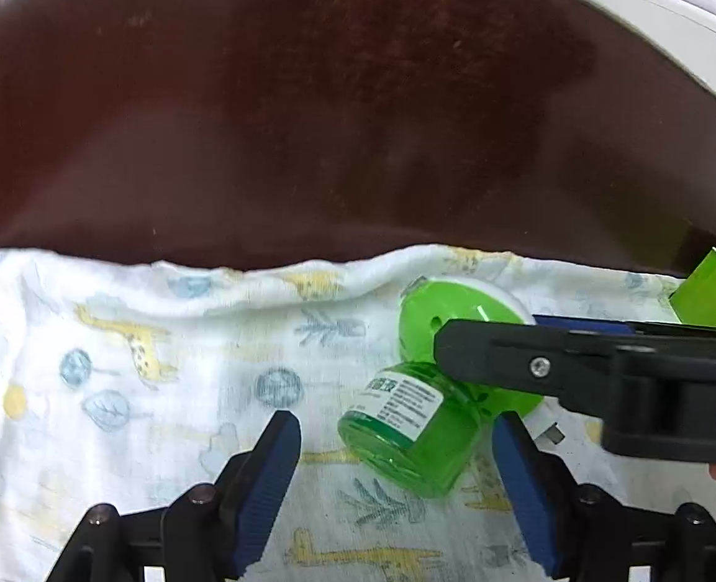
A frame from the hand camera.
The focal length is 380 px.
1. Camera distance of the giraffe-print cloth located at (110, 388) in centimetres? No need to be exact.
14
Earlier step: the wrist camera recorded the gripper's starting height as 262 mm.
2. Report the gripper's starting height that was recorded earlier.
262 mm
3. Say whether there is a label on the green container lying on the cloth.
Yes, there is.
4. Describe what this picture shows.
Black gripper fingers with blue pads are near a translucent green labelled container and another bright green object on a white animal-print cloth, with a dark brown surface behind and another black gripper-like arm reaching in from the right.
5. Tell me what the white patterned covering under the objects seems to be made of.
Thin woven fabric
6. Give me the depth of the table located at (308, 102). I need it in centimetres. No need to be exact.
13
7. How far from the camera would you say the point at (270, 112) is in centimetres? No need to be exact.
13
